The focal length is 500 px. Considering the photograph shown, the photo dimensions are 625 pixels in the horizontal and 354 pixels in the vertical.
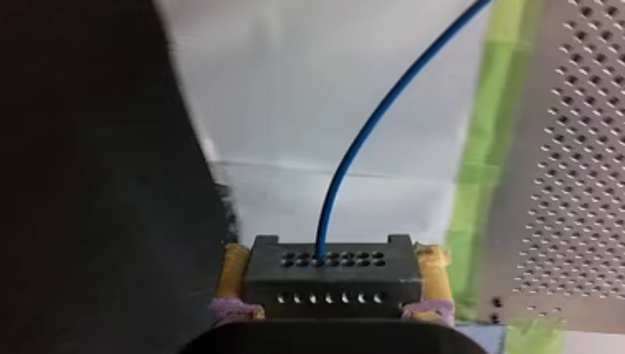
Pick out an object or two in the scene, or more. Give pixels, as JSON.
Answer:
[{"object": "black connector", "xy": [331, 278]}]

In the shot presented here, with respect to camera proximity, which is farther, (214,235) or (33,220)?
(214,235)

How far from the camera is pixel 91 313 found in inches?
15.33

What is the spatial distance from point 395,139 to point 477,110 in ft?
0.268

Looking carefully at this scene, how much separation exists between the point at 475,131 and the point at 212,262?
0.309 metres

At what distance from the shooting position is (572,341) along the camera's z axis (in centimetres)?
59.4

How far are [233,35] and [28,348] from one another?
0.300 m

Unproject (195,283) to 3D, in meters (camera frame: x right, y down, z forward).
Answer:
(-0.122, 0.112, 0.523)

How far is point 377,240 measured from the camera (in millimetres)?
563

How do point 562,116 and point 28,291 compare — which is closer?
point 28,291

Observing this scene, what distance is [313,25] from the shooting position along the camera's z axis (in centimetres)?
44.1

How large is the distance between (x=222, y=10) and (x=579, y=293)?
1.589 feet

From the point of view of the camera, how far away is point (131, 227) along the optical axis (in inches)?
17.18

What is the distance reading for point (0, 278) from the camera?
343mm

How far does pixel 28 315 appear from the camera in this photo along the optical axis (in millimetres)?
358

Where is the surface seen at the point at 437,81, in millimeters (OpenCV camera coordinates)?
(112, -86, 448)

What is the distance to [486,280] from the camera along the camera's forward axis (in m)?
0.581

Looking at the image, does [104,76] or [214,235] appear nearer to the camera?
[104,76]
